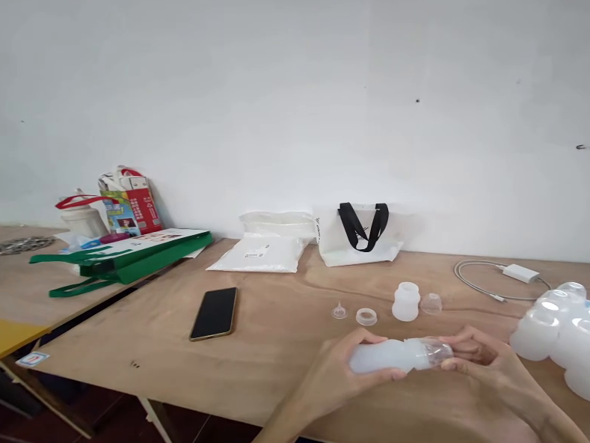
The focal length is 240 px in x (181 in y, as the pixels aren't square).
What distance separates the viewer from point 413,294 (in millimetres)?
465

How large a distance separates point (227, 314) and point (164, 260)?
0.378 meters

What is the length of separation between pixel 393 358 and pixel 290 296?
1.107 feet

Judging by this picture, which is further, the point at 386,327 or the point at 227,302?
the point at 227,302

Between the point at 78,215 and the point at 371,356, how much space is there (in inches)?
46.36

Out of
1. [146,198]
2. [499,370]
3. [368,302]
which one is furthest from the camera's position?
[146,198]

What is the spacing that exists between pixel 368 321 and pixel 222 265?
46.9 cm

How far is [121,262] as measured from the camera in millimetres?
713

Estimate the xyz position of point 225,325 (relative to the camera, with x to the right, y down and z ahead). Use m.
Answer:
(-0.142, 0.290, 0.535)

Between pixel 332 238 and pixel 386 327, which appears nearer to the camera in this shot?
pixel 386 327

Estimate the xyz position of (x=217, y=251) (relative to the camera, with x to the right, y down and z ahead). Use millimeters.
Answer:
(-273, 142, 914)

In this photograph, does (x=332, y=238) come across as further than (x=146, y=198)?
No

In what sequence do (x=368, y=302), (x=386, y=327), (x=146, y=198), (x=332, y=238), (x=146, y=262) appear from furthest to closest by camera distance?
(x=146, y=198) > (x=146, y=262) > (x=332, y=238) > (x=368, y=302) > (x=386, y=327)

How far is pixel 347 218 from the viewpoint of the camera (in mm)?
591

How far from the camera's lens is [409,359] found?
0.295m

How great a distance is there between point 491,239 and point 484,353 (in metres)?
0.556

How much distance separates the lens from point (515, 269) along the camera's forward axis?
23.16 inches

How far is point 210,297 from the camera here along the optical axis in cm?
63.0

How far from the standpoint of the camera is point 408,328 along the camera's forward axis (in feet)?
1.513

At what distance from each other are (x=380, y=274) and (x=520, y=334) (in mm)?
330

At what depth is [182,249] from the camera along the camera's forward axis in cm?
87.2

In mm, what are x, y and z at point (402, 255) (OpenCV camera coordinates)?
(353, 147, 745)

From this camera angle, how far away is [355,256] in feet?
2.299
